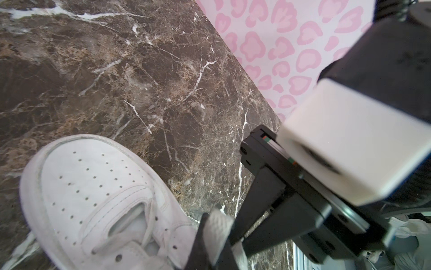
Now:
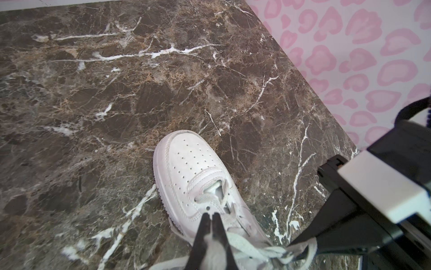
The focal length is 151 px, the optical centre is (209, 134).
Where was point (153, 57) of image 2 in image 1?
[15, 16]
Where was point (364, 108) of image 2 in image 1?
[288, 92]
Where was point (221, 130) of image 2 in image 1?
[151, 126]
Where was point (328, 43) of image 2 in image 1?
[258, 30]
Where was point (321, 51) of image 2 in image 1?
[252, 38]
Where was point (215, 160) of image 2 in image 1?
[135, 173]
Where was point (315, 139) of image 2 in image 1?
[254, 123]
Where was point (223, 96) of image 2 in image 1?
[152, 82]
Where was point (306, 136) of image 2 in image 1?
[246, 122]
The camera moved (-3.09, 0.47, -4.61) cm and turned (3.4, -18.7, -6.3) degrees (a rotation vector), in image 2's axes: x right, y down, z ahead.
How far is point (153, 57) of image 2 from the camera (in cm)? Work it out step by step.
Match in image 1: (15, 16)
Lens distortion: small, but non-square pixels can throw off triangulation
Depth by eye ≈ 27.4 cm
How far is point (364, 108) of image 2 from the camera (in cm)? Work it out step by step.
Match in image 1: (288, 92)
Lens distortion: small
Without the rotation = (288, 92) rotated by (-3.4, 18.7, 6.3) degrees = (370, 105)
Shift in x = 370 - 364 = 6 px, too small to triangulate
Depth by eye ≈ 50.3 cm
